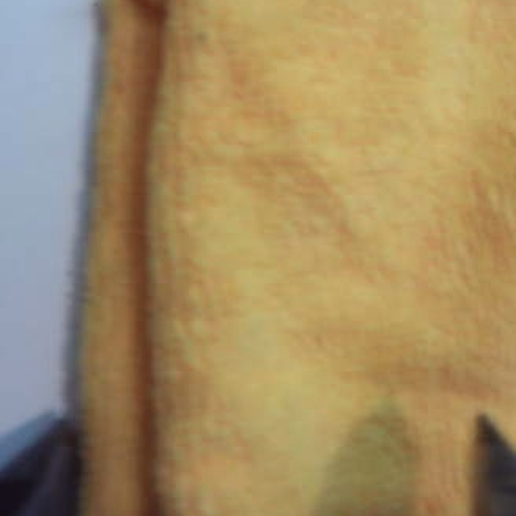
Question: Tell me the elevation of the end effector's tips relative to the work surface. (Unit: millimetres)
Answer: The drop is 25 millimeters.

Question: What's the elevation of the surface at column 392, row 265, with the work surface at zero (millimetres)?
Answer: It's 15 millimeters up.

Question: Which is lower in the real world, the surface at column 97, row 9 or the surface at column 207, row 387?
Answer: It's the surface at column 97, row 9.

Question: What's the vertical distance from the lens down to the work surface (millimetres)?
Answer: It's 121 millimeters up.

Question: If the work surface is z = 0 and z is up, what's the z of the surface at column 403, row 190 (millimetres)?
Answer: It's 16 millimeters up.

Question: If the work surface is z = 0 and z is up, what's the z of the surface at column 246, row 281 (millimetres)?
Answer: It's 19 millimeters up.

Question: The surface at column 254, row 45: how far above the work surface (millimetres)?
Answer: It's 20 millimeters up.

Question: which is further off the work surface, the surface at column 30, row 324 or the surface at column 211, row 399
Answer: The surface at column 211, row 399 is higher.

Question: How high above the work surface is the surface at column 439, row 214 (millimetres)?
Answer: Its height is 16 millimeters.

